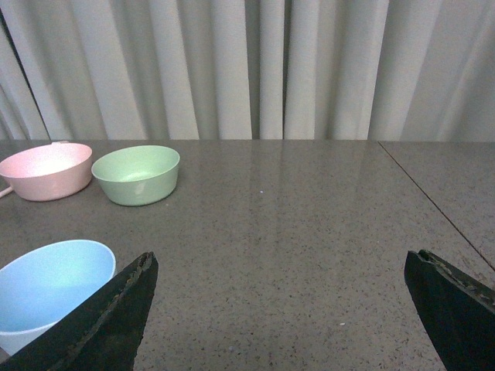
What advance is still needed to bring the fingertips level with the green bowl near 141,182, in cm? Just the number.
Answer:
26.3
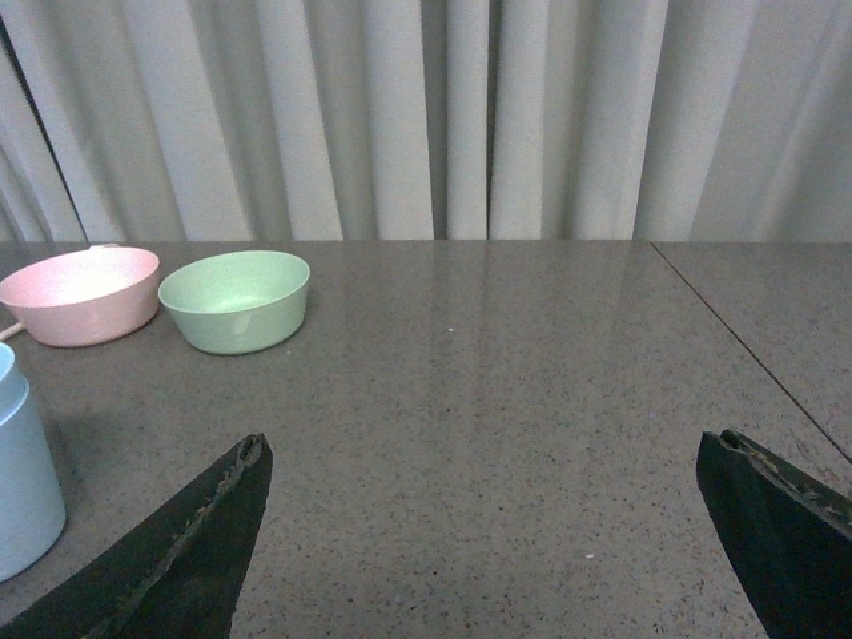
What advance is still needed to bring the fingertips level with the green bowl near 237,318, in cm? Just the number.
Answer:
26.1
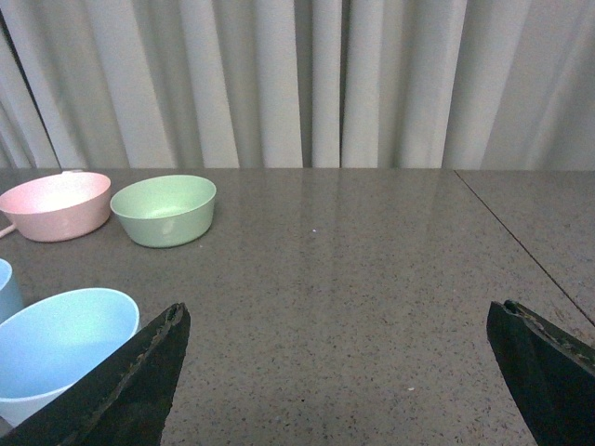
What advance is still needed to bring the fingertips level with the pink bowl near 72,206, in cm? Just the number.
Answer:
28.9
